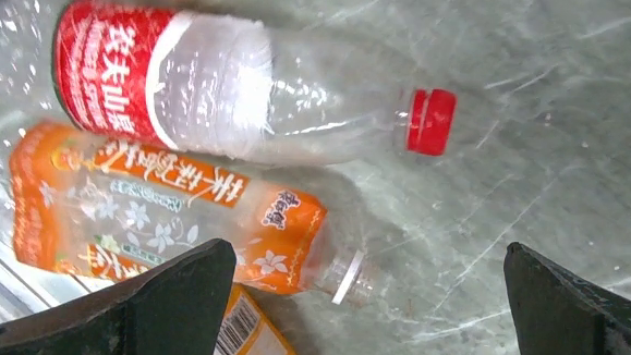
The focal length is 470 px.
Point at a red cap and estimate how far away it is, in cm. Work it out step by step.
Position in the image: (434, 103)
Endpoints: (424, 154), (437, 89)
Size in pixels = √((437 − 424)² + (154 − 89)²) = 66 px
True size ≈ 3.1 cm
Distance = focal length × true size / size in pixels = 470 × 3.1 / 66 = 22.1 cm
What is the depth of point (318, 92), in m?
0.226
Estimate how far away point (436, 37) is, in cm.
25.4
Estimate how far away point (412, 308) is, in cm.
29.5
